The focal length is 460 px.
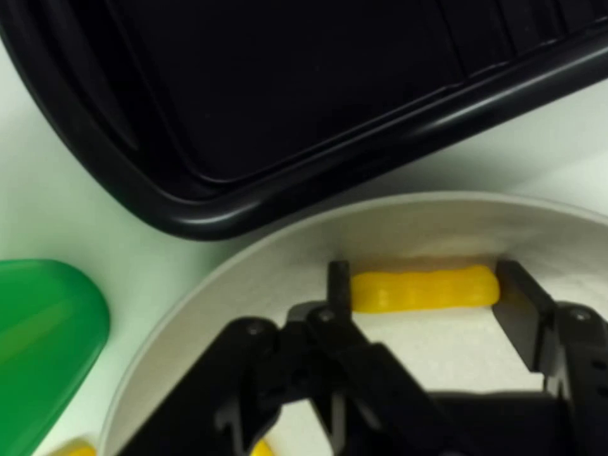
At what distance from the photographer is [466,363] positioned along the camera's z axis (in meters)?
0.180

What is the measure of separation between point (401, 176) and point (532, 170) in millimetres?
47

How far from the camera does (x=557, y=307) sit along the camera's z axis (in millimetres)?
125

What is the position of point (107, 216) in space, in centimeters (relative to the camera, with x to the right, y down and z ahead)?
(-7.8, -0.5, 19.2)

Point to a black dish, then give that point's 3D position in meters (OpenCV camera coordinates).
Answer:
(306,76), at (0.001, -0.055, 0.168)

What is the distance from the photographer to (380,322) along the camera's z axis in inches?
7.12

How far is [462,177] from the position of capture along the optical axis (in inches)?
6.67

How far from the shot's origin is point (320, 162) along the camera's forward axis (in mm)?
149

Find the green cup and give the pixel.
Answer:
(21, 335)

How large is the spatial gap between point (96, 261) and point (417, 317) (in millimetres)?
132

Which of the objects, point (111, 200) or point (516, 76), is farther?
point (111, 200)

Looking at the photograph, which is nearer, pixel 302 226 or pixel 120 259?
pixel 302 226

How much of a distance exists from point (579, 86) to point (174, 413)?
0.137 m

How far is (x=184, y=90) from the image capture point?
17.5 centimetres

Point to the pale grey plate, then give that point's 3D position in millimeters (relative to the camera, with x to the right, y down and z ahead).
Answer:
(446,354), at (56, 50, 180)

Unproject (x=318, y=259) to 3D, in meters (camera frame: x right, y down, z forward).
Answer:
(0.005, 0.011, 0.165)

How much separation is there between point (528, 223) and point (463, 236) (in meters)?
0.021

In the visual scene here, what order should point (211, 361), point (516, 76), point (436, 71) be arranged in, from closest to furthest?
point (211, 361), point (516, 76), point (436, 71)

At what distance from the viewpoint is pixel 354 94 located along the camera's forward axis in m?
0.166

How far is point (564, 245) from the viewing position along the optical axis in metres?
0.153
